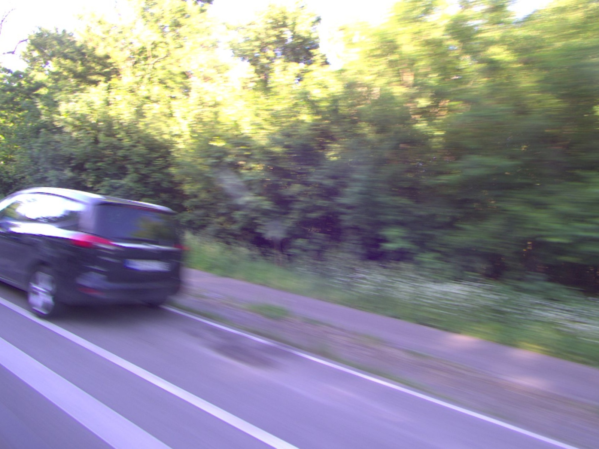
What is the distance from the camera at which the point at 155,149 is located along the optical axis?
17.2 meters

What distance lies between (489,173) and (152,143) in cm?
1416

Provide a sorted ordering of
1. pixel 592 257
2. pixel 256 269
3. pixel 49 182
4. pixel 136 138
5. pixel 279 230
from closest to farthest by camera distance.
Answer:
1. pixel 592 257
2. pixel 256 269
3. pixel 279 230
4. pixel 136 138
5. pixel 49 182

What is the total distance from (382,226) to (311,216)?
236cm

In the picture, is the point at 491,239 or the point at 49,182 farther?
the point at 49,182

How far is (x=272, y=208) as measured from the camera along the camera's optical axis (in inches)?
526

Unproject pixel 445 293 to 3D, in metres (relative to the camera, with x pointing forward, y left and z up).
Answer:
(7.94, -3.23, -1.46)

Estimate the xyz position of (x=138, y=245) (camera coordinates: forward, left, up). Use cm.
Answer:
(500, 212, -27)

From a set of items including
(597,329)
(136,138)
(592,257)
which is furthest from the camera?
(136,138)

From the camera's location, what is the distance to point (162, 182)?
55.5 feet

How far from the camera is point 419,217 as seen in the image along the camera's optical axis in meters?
9.74

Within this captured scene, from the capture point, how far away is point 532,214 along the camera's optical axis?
8070 millimetres

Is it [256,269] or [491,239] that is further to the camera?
[256,269]

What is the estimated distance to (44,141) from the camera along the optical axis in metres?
18.1

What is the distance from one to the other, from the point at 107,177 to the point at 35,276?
13.6 metres

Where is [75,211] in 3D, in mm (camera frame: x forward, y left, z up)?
(4953, 2890, 162)

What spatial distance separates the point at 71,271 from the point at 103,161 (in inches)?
595

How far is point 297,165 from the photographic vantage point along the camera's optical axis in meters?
12.9

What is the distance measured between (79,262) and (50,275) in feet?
1.80

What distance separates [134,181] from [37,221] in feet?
40.0

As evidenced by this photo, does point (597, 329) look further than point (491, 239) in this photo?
No

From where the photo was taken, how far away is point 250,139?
11900mm

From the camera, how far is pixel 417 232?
376 inches
